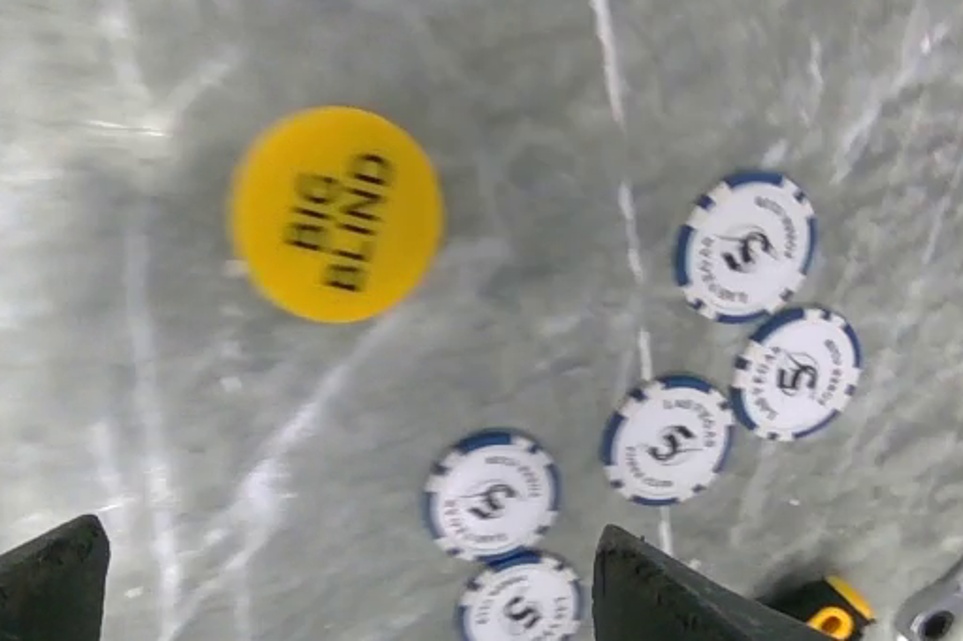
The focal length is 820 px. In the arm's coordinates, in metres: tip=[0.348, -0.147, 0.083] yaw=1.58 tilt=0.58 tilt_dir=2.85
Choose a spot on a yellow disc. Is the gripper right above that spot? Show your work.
Yellow disc: at (336, 212)
Spot straight below the gripper: (310, 418)
Gap right in the image ≈ 0.006 m
Gap up in the image ≈ 0.054 m
Image right, in the arm's axes = (cos(yaw), sin(yaw)) = (cos(1.58), sin(1.58)) = (-0.009, 1.000)
Image up, in the arm's axes = (-sin(yaw), cos(yaw)) = (-1.000, -0.009)
Move = gap right × image right + gap up × image up = 0.006 × (-0.009, 1.000) + 0.054 × (-1.000, -0.009) = (-0.054, 0.006) m
New position = tip + move = (0.348, -0.147) + (-0.054, 0.006) = (0.294, -0.141) m
Distance to move = √((-0.054)² + 0.006²) = 0.054 m
Lined up (within 0.02 m)? 0.054 ≥ 0.02, so no
